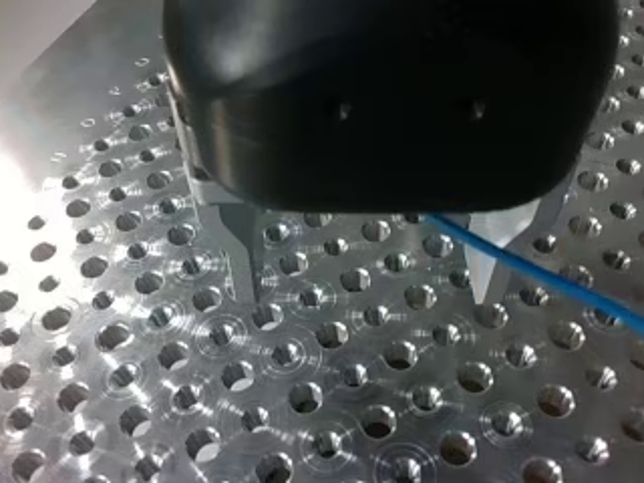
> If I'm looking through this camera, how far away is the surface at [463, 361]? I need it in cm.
It's roughly 16.3 cm from the lens.
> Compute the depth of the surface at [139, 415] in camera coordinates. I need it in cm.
16.2 cm.
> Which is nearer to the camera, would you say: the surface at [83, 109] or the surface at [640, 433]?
The surface at [640, 433] is nearer the lens.
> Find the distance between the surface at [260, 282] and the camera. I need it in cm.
Close to 18.3 cm.
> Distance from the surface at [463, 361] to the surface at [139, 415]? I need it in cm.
Looks like 8.8 cm.
